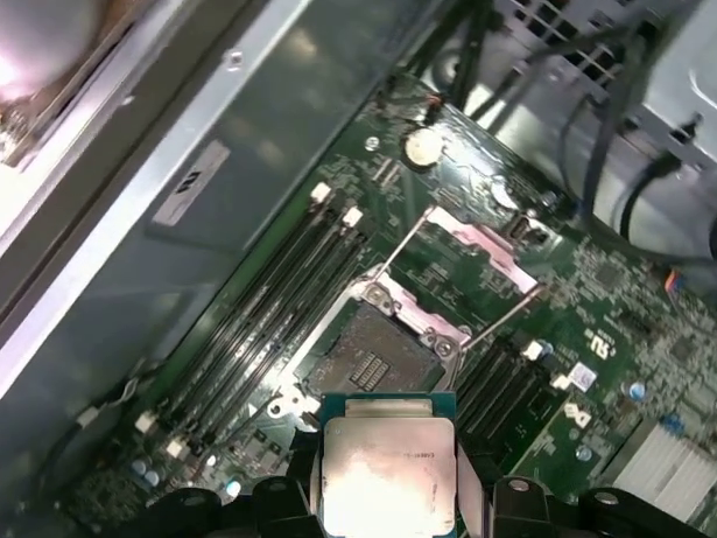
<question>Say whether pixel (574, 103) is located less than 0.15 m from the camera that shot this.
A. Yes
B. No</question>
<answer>B. No</answer>
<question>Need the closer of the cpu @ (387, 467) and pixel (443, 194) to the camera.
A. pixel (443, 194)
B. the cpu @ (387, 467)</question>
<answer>B. the cpu @ (387, 467)</answer>
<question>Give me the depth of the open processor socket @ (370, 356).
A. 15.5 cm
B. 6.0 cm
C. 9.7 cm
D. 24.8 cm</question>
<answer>D. 24.8 cm</answer>
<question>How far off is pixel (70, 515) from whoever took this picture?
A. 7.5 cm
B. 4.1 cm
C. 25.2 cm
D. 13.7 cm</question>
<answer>C. 25.2 cm</answer>
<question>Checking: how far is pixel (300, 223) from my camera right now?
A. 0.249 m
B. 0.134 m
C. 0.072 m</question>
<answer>A. 0.249 m</answer>
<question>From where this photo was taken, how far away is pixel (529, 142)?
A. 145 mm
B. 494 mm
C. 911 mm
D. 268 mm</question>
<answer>D. 268 mm</answer>
